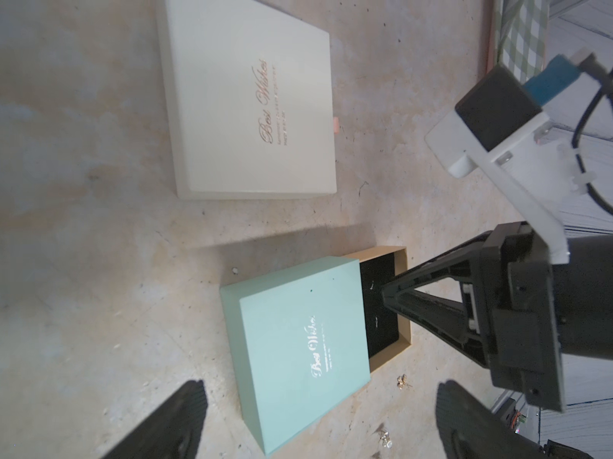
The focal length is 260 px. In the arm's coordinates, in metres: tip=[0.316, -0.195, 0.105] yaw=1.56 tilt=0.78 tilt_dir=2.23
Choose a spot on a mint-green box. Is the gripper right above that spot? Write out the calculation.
Mint-green box: pixel (295, 324)
Spot straight below the gripper: (250, 341)
Offset right in the picture ≈ 0.029 m
Offset up in the picture ≈ 0.003 m
Picture right, in the arm's axes = (cos(yaw), sin(yaw)) = (cos(1.56), sin(1.56)) = (0.011, 1.000)
Picture up, in the arm's axes = (-sin(yaw), cos(yaw)) = (-1.000, 0.011)
Move = offset right × picture right + offset up × picture up = 0.029 × (0.011, 1.000) + 0.003 × (-1.000, 0.011) = (-0.003, 0.029) m
Target = tip + move = (0.316, -0.195) + (-0.003, 0.029) = (0.313, -0.166) m
Distance to move = √((-0.003)² + 0.029²) = 0.029 m
Lined up (within 0.02 m)? 0.029 ≥ 0.02, so no
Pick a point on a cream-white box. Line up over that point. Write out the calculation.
Cream-white box: pixel (244, 59)
Spot straight below the gripper: (250, 341)
Offset right in the picture ≈ -0.004 m
Offset up in the picture ≈ 0.139 m
Picture right, in the arm's axes = (cos(yaw), sin(yaw)) = (cos(1.56), sin(1.56)) = (0.011, 1.000)
Picture up, in the arm's axes = (-sin(yaw), cos(yaw)) = (-1.000, 0.011)
Move = offset right × picture right + offset up × picture up = -0.004 × (0.011, 1.000) + 0.139 × (-1.000, 0.011) = (-0.139, -0.002) m
Target = tip + move = (0.316, -0.195) + (-0.139, -0.002) = (0.177, -0.197) m
Distance to move = √((-0.139)² + (-0.002)²) = 0.139 m
Lined up before moving (within 0.02 m)? 0.139 ≥ 0.02, so no
